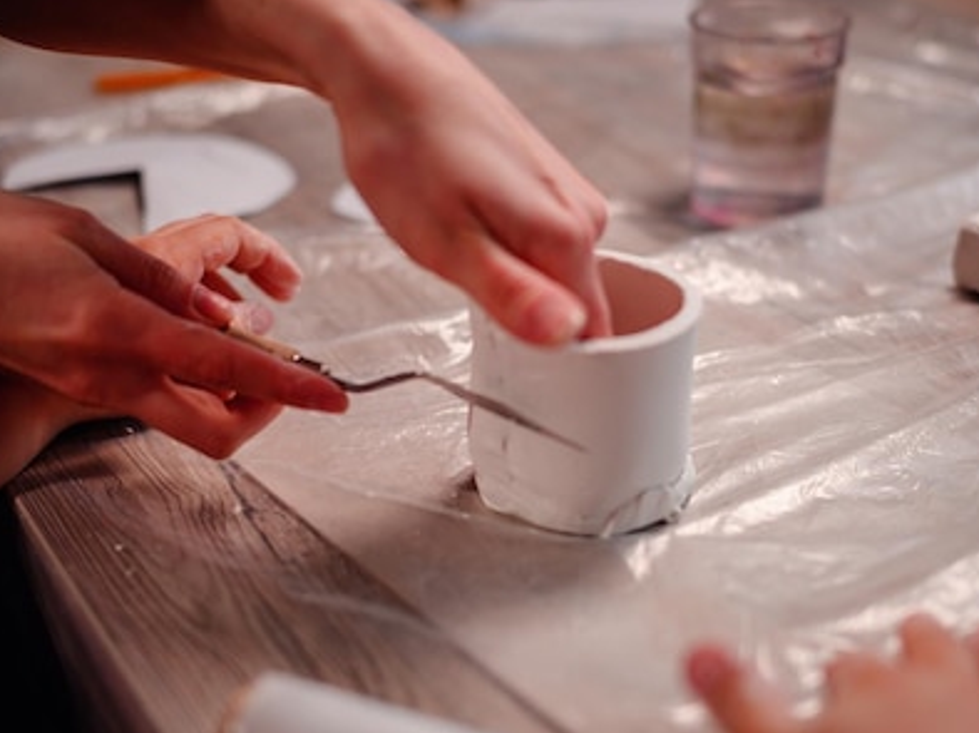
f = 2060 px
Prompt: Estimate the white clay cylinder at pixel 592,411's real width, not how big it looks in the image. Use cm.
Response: 8.3 centimeters

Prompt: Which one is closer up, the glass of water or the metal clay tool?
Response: the metal clay tool

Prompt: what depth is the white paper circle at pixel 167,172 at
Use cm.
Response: 95.6 centimeters

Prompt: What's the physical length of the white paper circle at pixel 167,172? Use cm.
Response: 13.4 centimeters

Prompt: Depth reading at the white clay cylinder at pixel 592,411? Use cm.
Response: 65.2 centimeters

